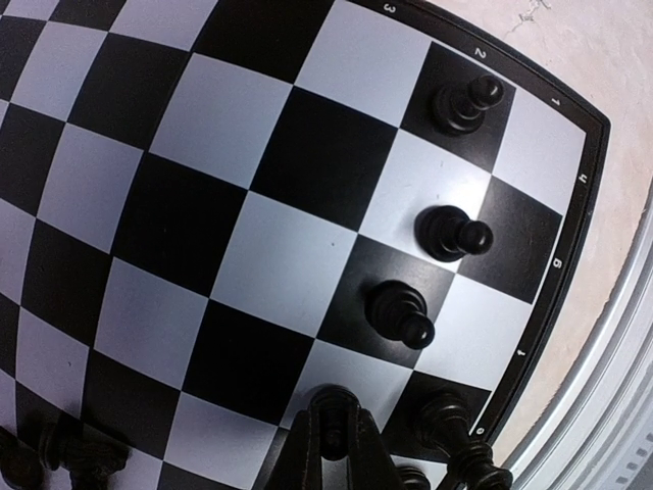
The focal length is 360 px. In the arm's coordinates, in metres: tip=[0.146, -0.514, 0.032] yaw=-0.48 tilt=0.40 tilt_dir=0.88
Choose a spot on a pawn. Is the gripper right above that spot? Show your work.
Pawn: pixel (395, 306)
Spot straight below the gripper: (332, 424)
Error right in the picture ~ 0.017 m
Error up in the picture ~ 0.035 m
Picture right, in the arm's axes = (cos(yaw), sin(yaw)) = (cos(-0.48), sin(-0.48)) = (0.887, -0.462)
Picture up, in the arm's axes = (-sin(yaw), cos(yaw)) = (0.462, 0.887)
Move = error right * picture right + error up * picture up = 0.017 * (0.887, -0.462) + 0.035 * (0.462, 0.887) = (0.031, 0.023) m
New position = tip + move = (0.146, -0.514) + (0.031, 0.023) = (0.177, -0.491) m
Distance to move = sqrt(0.031**2 + 0.023**2) = 0.039 m
Lined up (within 0.02 m)? 0.039 >= 0.02, so no
